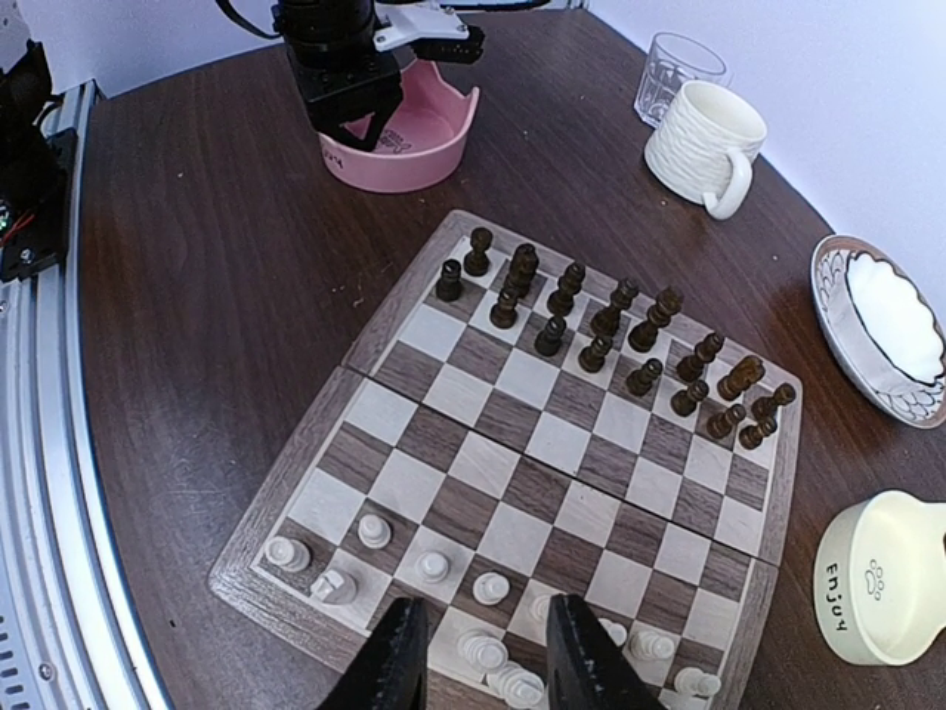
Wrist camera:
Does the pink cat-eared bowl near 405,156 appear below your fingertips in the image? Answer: No.
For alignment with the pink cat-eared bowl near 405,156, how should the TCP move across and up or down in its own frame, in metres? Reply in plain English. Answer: To line the gripper up with the pink cat-eared bowl near 405,156 in its own frame, it should move 0.058 metres left and 0.078 metres up.
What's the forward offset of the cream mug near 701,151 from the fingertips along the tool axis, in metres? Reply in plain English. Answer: Measured along the approach axis, the fingertips are short of the cream mug near 701,151 by 0.361 metres.
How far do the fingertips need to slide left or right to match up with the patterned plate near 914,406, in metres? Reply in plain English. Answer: To line the gripper up with the patterned plate near 914,406, it needs to move 0.376 metres right.
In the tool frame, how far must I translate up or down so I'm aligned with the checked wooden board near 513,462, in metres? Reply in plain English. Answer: In the end effector's frame, the vertical correction needed to align with the checked wooden board near 513,462 is 0.072 metres down.
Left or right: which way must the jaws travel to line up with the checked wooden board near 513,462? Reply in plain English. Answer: To reach the checked wooden board near 513,462, the hand has to go right.
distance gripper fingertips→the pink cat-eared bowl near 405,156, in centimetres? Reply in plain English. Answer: The pink cat-eared bowl near 405,156 is located 33.3 centimetres from the end effector's fingertips.
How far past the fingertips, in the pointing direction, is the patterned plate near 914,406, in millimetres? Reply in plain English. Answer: Looking down the gripper's axis, the fingertips are behind the patterned plate near 914,406 by 215 millimetres.
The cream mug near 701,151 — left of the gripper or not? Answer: No.
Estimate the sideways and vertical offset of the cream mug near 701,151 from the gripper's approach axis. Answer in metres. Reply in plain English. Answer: To line the gripper up with the cream mug near 701,151 in its own frame, it should move 0.189 metres right and 0.091 metres up.
